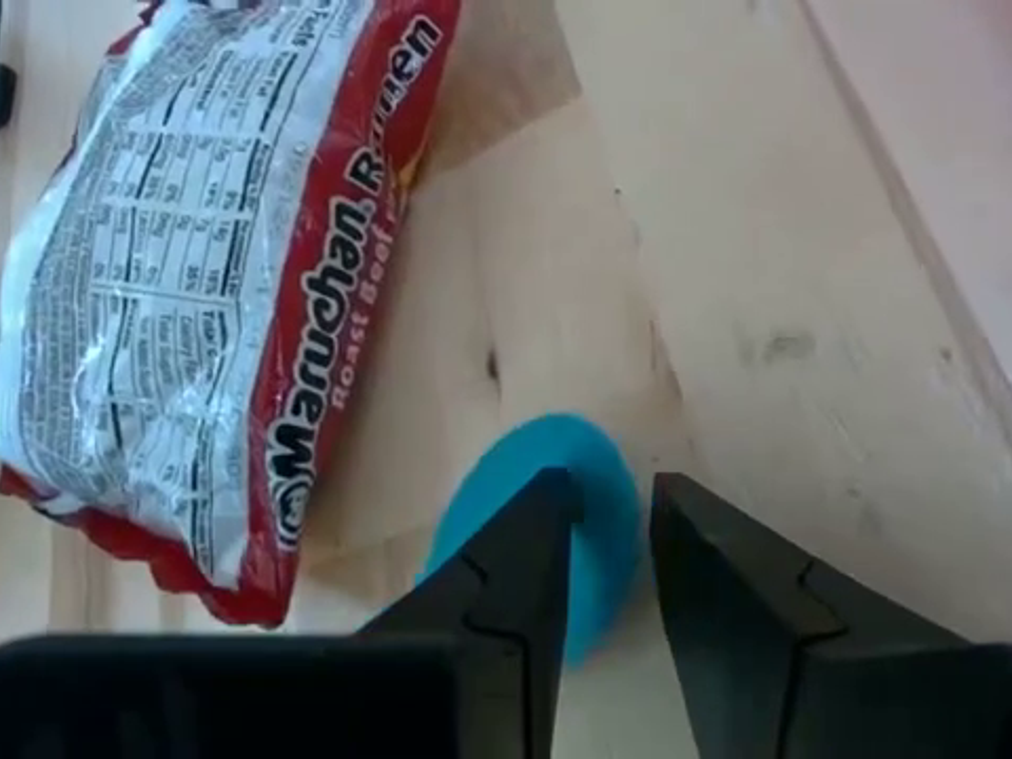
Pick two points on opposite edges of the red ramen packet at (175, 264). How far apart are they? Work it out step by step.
Physical size: about 7.3 cm
Opposite edges: (24, 223), (374, 319)
Apparent size = sqrt((374 - 24)^2 + (319 - 223)^2) = 363 px
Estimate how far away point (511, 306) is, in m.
0.134
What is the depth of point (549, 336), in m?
0.129
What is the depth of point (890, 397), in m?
0.100
